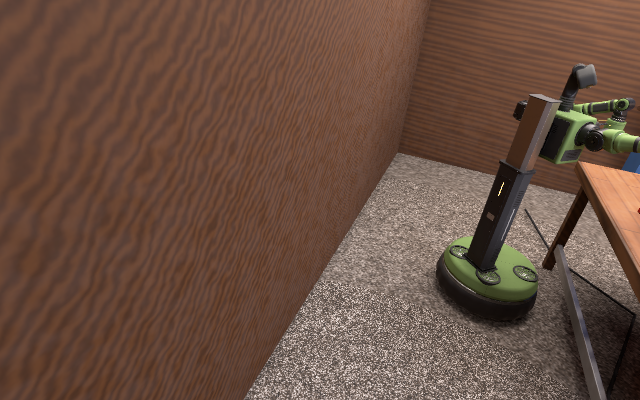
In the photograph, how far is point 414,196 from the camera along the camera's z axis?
11.178 feet

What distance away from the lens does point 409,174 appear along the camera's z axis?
3808 mm

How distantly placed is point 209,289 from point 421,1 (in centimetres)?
294.5

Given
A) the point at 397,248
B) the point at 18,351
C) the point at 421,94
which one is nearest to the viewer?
the point at 18,351

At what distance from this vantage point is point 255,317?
58.65 inches

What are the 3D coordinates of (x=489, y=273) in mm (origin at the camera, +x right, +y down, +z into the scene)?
(971, 421, 2165)

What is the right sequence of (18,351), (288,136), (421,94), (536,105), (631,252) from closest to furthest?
(18,351) → (288,136) → (631,252) → (536,105) → (421,94)

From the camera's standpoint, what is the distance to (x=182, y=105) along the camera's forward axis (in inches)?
30.25

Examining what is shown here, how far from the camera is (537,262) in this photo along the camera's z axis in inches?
107.07

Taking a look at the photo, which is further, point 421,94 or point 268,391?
point 421,94

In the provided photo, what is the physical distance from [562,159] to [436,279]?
103.1cm

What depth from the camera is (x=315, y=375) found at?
1758mm

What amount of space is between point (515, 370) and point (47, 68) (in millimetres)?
2192

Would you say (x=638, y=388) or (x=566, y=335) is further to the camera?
(x=566, y=335)

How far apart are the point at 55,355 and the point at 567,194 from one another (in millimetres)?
4304

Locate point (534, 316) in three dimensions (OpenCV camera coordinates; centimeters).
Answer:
(127.2, 69.1, 224.1)

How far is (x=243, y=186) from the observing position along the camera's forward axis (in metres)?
1.10

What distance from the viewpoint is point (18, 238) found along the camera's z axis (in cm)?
53.0

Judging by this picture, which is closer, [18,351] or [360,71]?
[18,351]

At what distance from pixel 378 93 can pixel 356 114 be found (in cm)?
48.3

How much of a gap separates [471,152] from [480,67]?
0.85 meters

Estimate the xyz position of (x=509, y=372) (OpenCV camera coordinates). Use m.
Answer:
(0.944, 0.859, 1.882)

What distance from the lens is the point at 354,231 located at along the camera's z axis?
2.82 m
